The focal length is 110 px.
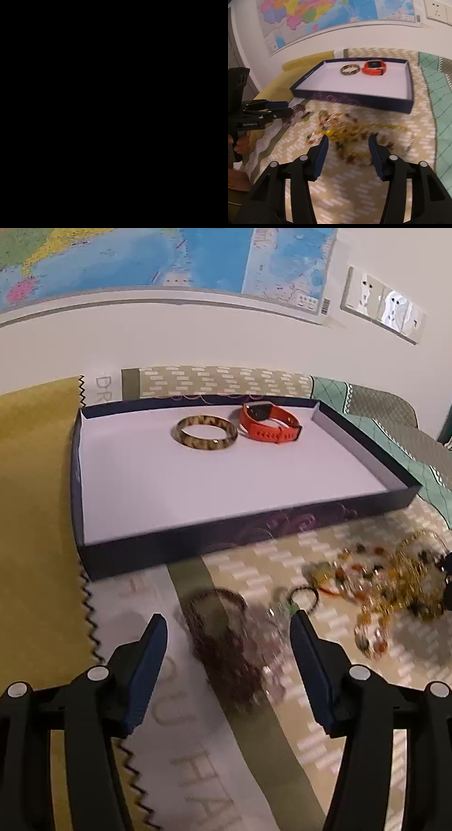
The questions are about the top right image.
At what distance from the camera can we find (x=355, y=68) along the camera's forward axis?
0.312 m

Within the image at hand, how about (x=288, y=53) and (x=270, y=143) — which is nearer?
(x=270, y=143)

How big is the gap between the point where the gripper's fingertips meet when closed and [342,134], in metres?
0.033

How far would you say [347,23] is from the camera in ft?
0.991

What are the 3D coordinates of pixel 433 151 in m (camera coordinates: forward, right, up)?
(0.097, 0.130, -0.058)

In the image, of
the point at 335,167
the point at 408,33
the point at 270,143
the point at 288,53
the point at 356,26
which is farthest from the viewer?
the point at 288,53

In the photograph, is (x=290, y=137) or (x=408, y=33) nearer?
(x=290, y=137)

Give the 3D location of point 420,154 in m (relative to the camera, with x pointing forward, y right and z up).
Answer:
(0.105, 0.108, -0.059)

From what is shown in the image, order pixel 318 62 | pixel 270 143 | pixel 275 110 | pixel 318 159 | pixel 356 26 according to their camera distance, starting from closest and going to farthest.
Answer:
pixel 318 159
pixel 275 110
pixel 270 143
pixel 356 26
pixel 318 62

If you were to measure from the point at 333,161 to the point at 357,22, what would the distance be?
0.434 meters

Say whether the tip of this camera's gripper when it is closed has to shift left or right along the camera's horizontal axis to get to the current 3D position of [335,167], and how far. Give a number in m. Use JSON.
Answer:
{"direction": "left", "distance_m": 0.018}

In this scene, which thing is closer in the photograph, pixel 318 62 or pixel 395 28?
pixel 395 28

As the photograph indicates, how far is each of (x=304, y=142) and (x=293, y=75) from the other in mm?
404

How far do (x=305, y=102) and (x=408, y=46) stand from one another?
1.280ft

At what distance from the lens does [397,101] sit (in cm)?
14.9

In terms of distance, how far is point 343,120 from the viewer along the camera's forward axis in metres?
0.187

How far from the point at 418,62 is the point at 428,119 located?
0.263 m

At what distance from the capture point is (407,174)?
5.8cm

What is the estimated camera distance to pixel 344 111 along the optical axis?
7.93 inches

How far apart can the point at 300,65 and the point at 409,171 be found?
619 mm

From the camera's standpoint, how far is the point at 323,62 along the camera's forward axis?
1.216 ft

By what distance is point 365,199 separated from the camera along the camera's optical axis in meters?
0.091

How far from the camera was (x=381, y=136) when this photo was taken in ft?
0.458

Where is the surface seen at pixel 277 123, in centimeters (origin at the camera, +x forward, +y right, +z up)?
(23.2, -15.8, -2.8)

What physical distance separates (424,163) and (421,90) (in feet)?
0.626

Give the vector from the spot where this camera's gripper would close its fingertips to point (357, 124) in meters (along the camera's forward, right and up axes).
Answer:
(0.043, 0.018, 0.015)

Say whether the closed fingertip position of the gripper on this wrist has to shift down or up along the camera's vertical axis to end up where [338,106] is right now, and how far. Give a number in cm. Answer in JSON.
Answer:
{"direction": "up", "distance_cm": 4.7}
